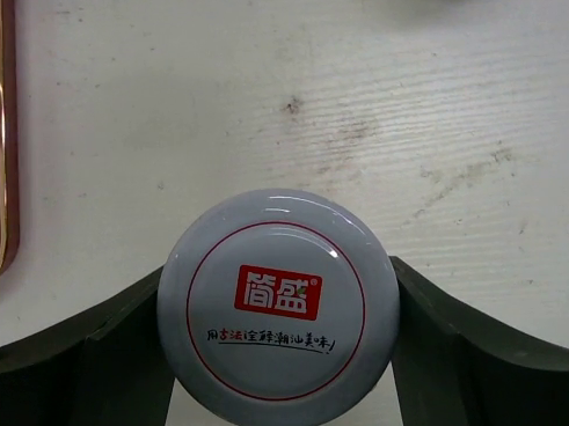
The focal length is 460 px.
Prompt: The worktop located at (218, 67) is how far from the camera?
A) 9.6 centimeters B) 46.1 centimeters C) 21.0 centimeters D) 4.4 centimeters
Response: C) 21.0 centimeters

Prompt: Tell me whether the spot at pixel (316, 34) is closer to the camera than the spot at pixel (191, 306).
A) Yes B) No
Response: B) No

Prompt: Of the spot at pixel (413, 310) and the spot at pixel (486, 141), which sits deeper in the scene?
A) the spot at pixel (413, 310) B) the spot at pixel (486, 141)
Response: B) the spot at pixel (486, 141)

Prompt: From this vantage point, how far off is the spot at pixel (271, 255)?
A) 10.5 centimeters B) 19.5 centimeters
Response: A) 10.5 centimeters

